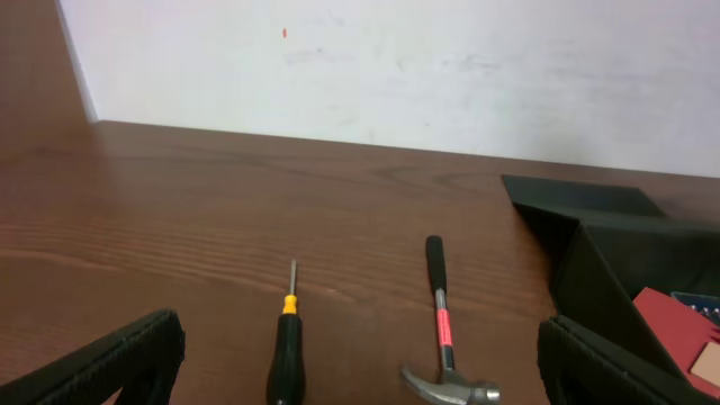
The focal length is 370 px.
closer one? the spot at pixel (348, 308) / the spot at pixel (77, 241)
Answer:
the spot at pixel (348, 308)
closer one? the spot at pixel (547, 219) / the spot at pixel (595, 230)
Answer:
the spot at pixel (595, 230)
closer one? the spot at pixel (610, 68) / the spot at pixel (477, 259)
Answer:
the spot at pixel (477, 259)
